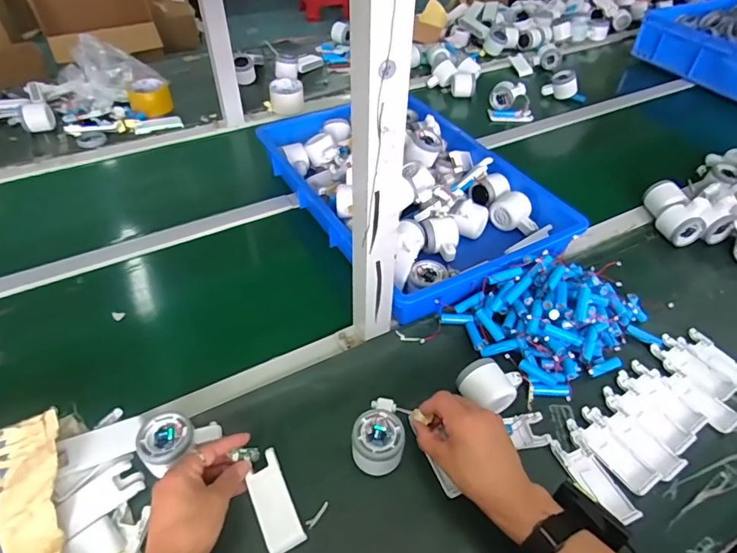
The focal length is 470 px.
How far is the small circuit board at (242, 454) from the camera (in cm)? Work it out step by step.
Endpoints: (228, 454), (260, 454)
True span: about 3.5 cm
Span in pixels = 260 - 228 = 32 px
Depth = focal length * true span / span in pixels = 470 * 3.5 / 32 = 51.4 cm
